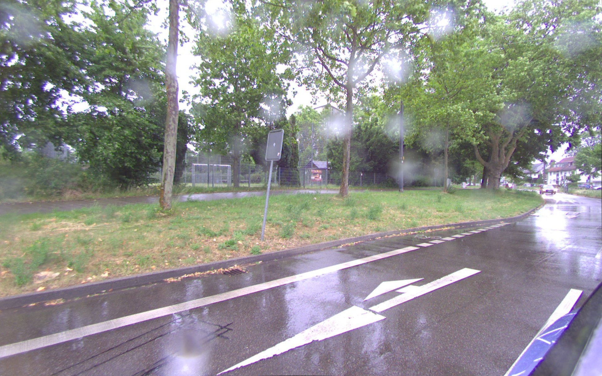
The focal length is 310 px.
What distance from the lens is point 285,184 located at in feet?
76.1

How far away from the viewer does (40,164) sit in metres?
12.4

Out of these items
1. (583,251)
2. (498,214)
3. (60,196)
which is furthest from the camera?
(498,214)

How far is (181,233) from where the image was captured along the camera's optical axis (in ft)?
21.7

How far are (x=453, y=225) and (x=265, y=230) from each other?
23.5 feet

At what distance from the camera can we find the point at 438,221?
37.0 feet

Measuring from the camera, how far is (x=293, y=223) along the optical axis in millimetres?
8540

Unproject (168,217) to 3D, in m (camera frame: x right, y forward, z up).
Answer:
(-3.33, 8.07, -0.82)

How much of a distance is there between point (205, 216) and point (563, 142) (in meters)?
39.1

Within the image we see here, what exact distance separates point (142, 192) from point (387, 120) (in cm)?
2131

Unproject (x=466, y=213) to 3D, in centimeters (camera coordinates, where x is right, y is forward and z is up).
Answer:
(706, 1293, -117)

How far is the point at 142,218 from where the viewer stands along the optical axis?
7.49 meters

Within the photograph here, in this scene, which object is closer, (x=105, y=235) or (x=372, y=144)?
(x=105, y=235)

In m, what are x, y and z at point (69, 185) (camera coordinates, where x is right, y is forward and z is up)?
(-9.04, 12.40, -0.03)

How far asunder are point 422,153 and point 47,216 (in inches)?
1418

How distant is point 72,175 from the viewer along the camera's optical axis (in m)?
12.8

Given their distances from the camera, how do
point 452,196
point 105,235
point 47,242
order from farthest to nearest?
point 452,196, point 105,235, point 47,242

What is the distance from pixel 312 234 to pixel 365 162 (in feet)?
72.4

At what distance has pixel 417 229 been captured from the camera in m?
10.2

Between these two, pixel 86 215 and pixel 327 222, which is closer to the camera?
pixel 86 215

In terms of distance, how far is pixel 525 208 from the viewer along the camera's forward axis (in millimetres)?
17030

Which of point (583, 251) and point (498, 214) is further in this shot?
point (498, 214)

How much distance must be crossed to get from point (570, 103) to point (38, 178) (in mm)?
37073
